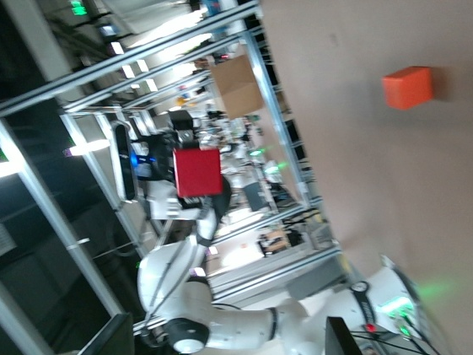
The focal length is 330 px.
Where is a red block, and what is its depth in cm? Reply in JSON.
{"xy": [407, 88], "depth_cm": 49.2}
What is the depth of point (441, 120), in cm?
50.6
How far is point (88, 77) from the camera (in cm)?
140.4
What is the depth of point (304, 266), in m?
1.699
